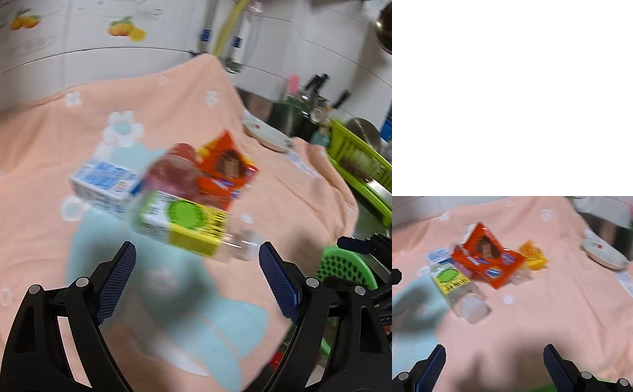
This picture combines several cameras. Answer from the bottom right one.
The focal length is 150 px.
[request] i need the depth for the spot at pixel (x=471, y=205)
Report lengths in cm.
[reply] 45.6
[request] What depth would a depth sensor at the camera report for the plate near (x=604, y=255)? Report lengths in cm.
[reply] 43.8
[request] Along the viewing direction, how far away is the towel near (x=565, y=324)? Report lengths in cm.
[reply] 22.3
[request] The yellow wrapper near (x=533, y=256) — depth? Report lengths in cm.
[reply] 32.9
[request] Report the depth value at the spot at pixel (x=511, y=202). Report lengths in cm.
[reply] 46.5
